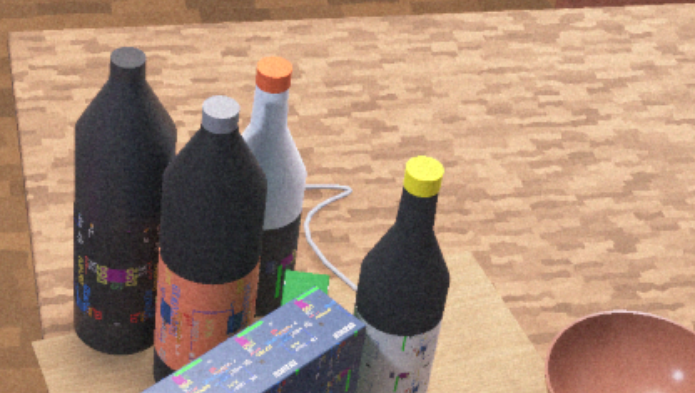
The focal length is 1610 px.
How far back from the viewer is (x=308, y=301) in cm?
120.0

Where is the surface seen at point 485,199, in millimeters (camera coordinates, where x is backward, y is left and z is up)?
(-1732, -147, -4)

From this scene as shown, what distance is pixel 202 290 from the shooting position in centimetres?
136.6

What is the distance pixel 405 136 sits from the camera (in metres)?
1.800

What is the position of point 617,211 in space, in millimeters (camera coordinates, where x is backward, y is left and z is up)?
(-1742, -290, -16)

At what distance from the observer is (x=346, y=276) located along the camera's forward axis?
1.615 metres

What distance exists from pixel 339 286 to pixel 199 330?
24.0cm

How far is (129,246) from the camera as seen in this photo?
1.411 meters

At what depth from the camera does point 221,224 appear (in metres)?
1.319

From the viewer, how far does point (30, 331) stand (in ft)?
8.765

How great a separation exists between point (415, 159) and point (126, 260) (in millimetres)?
296

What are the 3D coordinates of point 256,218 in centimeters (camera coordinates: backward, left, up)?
(-133.9, 7.6, -1.8)

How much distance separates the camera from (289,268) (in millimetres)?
1485

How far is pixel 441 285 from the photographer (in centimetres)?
133.7
